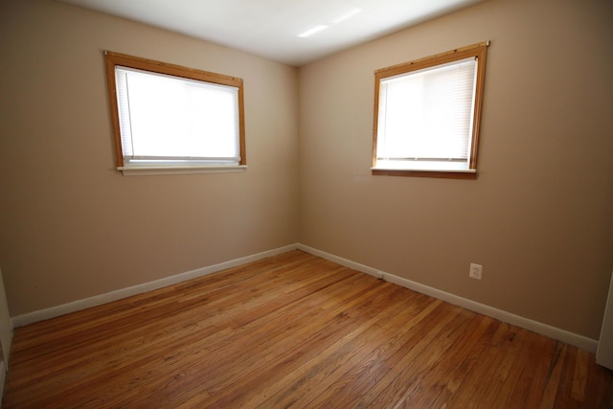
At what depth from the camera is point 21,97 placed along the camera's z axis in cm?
199

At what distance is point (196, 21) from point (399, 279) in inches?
124

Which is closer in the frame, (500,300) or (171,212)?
(500,300)

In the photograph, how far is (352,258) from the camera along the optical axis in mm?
3275

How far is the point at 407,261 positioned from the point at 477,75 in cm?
175

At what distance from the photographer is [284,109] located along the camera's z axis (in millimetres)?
3588

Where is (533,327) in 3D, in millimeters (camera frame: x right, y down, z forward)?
(1720, 931, 2031)

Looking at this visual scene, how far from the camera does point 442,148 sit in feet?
7.91

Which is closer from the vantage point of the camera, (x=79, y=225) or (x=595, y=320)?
(x=595, y=320)

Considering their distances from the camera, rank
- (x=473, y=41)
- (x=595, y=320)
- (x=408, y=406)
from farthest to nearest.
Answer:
(x=473, y=41) → (x=595, y=320) → (x=408, y=406)

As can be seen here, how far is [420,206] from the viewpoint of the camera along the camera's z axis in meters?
2.59

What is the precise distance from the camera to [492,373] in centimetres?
165

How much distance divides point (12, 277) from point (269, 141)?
2.66 meters

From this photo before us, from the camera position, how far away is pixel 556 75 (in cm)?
182

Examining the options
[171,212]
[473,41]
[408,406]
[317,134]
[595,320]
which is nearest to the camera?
[408,406]

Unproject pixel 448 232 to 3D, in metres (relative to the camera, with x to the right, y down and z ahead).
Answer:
(1.29, 0.25, 2.42)

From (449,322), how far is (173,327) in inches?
86.9

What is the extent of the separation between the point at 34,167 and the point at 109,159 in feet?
1.57

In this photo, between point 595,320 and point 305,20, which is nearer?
point 595,320

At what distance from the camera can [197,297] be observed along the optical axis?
2578 millimetres

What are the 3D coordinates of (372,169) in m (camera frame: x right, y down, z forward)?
(0.72, -0.39, 2.92)

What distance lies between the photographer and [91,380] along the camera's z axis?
159 cm

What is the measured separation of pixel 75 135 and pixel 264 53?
209cm
